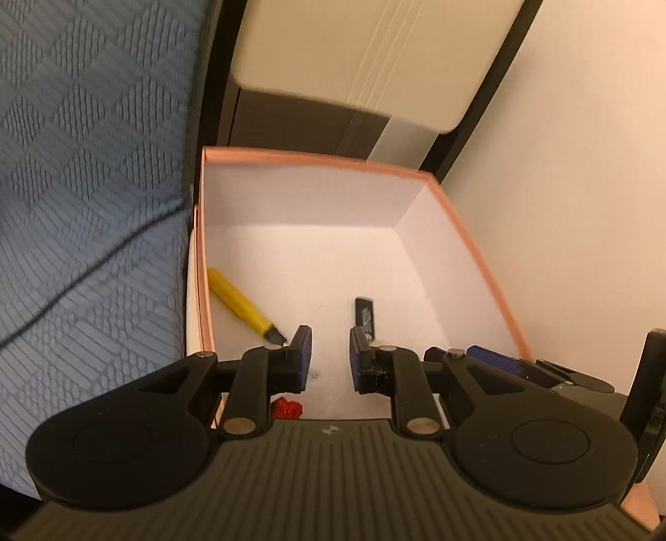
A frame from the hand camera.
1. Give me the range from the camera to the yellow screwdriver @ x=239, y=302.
0.329m
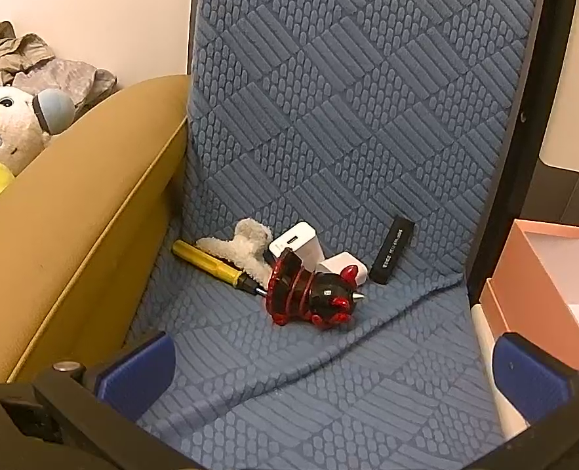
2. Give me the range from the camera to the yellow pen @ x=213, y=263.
0.589m
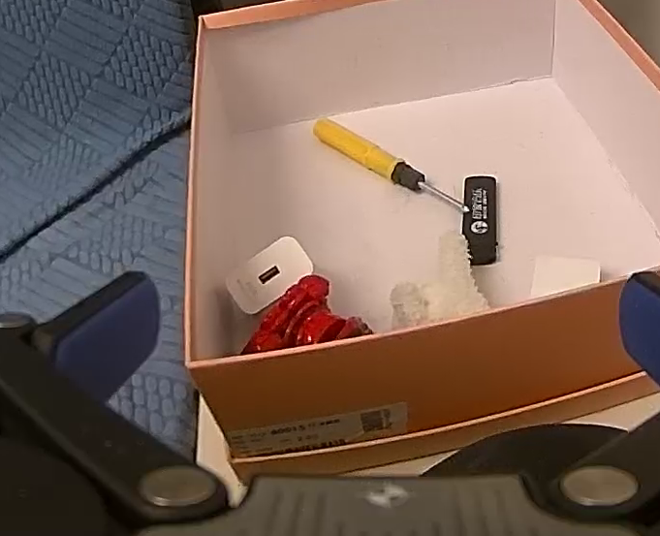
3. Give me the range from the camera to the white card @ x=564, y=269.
0.450m
